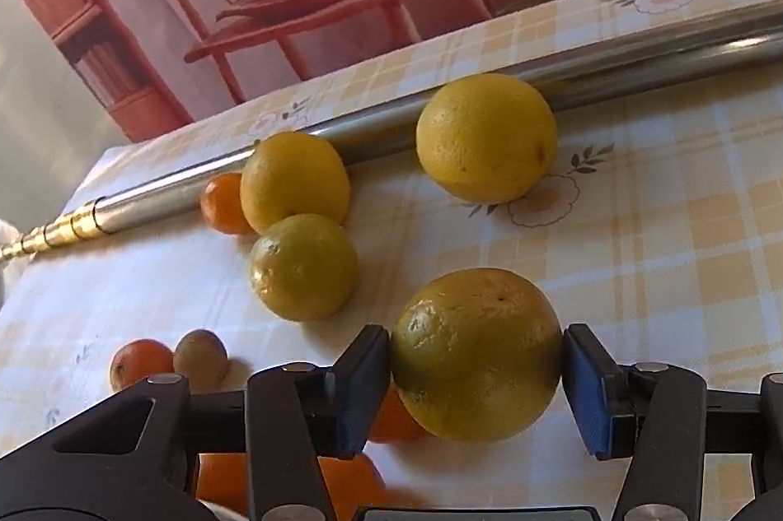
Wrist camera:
Tell me if the yellow citrus fruit @ (488, 135) would slide into a 10 centimeters opening without touching the sides. Write 1 for yes and 0 for no.
1
Estimate the distance between the camera and the yellow citrus fruit @ (488, 135). Reply in plain English.
23.5 centimeters from the camera.
